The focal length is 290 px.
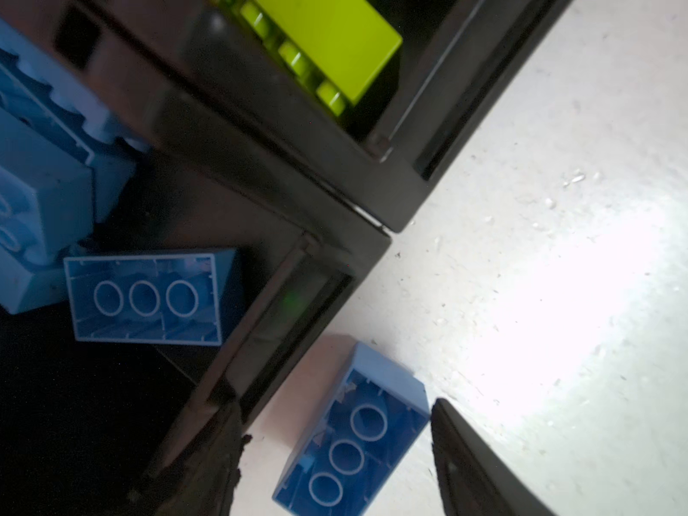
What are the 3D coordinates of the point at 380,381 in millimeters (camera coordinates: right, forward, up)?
(12, 100, -40)

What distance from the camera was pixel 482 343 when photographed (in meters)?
0.116

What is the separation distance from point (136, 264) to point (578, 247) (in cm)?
16.8

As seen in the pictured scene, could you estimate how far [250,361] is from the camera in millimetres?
89

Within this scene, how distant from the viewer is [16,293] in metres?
0.105

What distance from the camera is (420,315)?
0.387 feet

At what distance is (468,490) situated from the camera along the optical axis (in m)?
0.072

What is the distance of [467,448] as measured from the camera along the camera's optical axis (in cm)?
7.2

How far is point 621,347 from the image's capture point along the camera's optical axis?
10.9 cm

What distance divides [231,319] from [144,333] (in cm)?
3.4

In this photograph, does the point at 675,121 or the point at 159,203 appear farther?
the point at 159,203

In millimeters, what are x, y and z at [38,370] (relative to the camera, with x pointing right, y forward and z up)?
(-113, 104, -38)

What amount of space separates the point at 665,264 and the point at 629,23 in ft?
0.250

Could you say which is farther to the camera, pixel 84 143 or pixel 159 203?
pixel 159 203

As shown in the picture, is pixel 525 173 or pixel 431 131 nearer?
pixel 431 131

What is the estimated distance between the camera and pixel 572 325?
11.0 centimetres

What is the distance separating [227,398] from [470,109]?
0.354ft

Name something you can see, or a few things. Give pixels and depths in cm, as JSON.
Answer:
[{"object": "black bin", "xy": [35, 424], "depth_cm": 9.2}, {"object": "worktop", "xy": [548, 267], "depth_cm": 10.9}]
